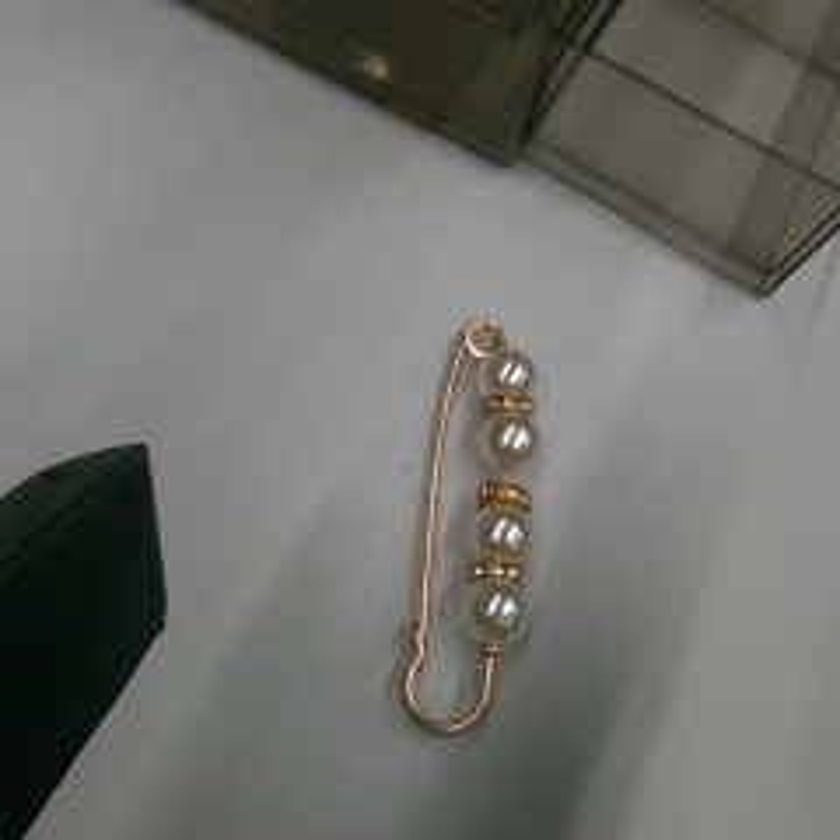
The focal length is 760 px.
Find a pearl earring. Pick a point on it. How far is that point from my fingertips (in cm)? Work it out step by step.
Where the fingertips would meet: at (527, 470), depth: about 11.4 cm
Pearl earring: at (505, 369), depth: about 15.2 cm
Ahead = object depth - fingertip depth = 15.2 - 11.4 = 3.8 cm
Right of the fingertips: about -0.1 cm
Down from the fingertips: about -1.8 cm
Distance = sqrt(ahead^2 + right^2 + down^2) = sqrt(3.8^2 + (-0.1)^2 + (-1.8)^2) = 4.2 cm
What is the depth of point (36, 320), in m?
0.144
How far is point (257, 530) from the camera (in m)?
0.136
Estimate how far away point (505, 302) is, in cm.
16.2
